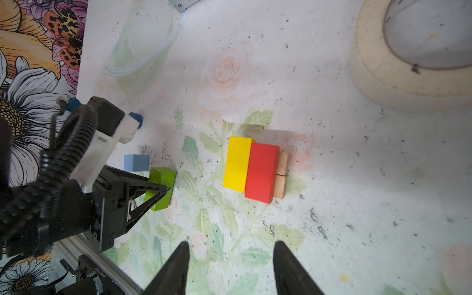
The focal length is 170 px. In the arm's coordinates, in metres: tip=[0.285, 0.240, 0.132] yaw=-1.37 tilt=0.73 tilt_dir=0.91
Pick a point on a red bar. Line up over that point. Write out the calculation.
Red bar: pixel (262, 172)
Spot straight below the gripper: (280, 206)
Offset right in the image ≈ -0.011 m
Offset up in the image ≈ 0.039 m
Image right, in the arm's axes = (cos(yaw), sin(yaw)) = (cos(-1.37), sin(-1.37)) = (0.199, -0.980)
Image up, in the arm's axes = (-sin(yaw), cos(yaw)) = (0.980, 0.199)
Move = offset right × image right + offset up × image up = -0.011 × (0.199, -0.980) + 0.039 × (0.980, 0.199) = (0.036, 0.019) m
Goal = tip + move = (0.285, 0.240) + (0.036, 0.019) = (0.321, 0.259) m
Length of the move = √(0.036² + 0.019²) = 0.041 m
Already lined up (within 0.02 m)? 0.041 ≥ 0.02, so no
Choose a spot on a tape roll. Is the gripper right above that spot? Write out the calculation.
Tape roll: pixel (408, 64)
Spot straight below the gripper: (280, 206)
Offset right in the image ≈ 0.106 m
Offset up in the image ≈ 0.118 m
Image right, in the arm's axes = (cos(yaw), sin(yaw)) = (cos(-1.37), sin(-1.37)) = (0.199, -0.980)
Image up, in the arm's axes = (-sin(yaw), cos(yaw)) = (0.980, 0.199)
Move = offset right × image right + offset up × image up = 0.106 × (0.199, -0.980) + 0.118 × (0.980, 0.199) = (0.137, -0.080) m
Goal = tip + move = (0.285, 0.240) + (0.137, -0.080) = (0.422, 0.160) m
Length of the move = √(0.137² + (-0.080)²) = 0.159 m
Lined up (within 0.02 m)? 0.159 ≥ 0.02, so no
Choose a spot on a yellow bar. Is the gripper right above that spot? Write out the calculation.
Yellow bar: pixel (236, 164)
Spot straight below the gripper: (280, 206)
Offset right in the image ≈ -0.043 m
Offset up in the image ≈ 0.048 m
Image right, in the arm's axes = (cos(yaw), sin(yaw)) = (cos(-1.37), sin(-1.37)) = (0.199, -0.980)
Image up, in the arm's axes = (-sin(yaw), cos(yaw)) = (0.980, 0.199)
Move = offset right × image right + offset up × image up = -0.043 × (0.199, -0.980) + 0.048 × (0.980, 0.199) = (0.038, 0.052) m
Goal = tip + move = (0.285, 0.240) + (0.038, 0.052) = (0.323, 0.292) m
Length of the move = √(0.038² + 0.052²) = 0.064 m
Lined up (within 0.02 m)? 0.064 ≥ 0.02, so no
